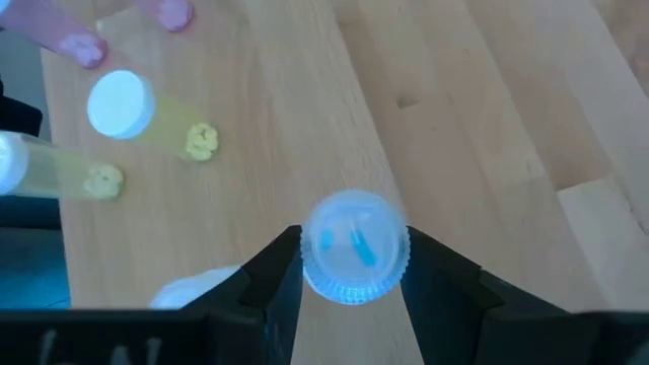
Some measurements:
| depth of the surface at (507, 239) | 0.276 m |
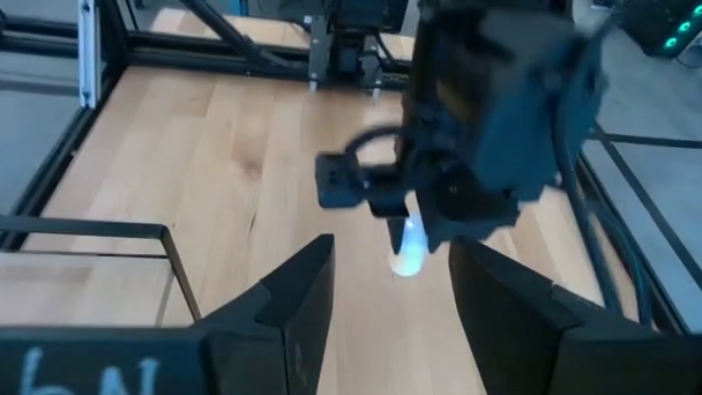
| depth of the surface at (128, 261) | 0.248 m |
